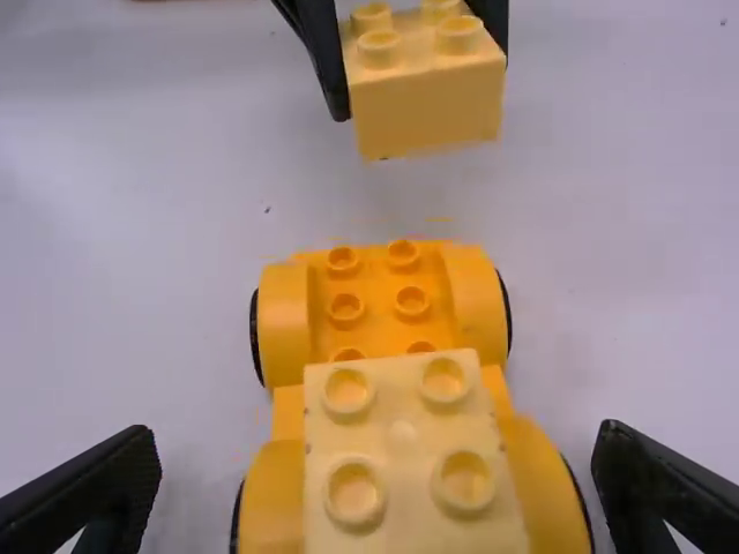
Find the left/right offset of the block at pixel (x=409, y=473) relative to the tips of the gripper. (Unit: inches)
0.2in right.
